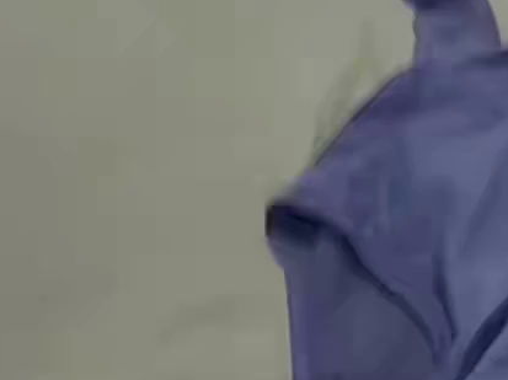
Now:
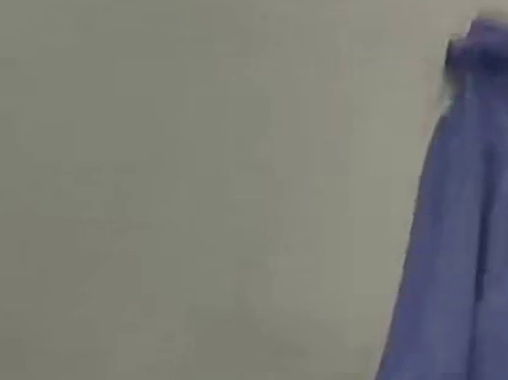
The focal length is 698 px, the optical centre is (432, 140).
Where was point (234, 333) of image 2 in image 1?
[145, 109]
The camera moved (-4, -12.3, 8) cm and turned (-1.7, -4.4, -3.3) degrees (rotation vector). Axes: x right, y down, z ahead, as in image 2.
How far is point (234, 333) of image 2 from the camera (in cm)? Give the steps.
Same point in image 1: (145, 109)
Lens distortion: too large to triangulate
Depth by eye ≈ 29.7 cm
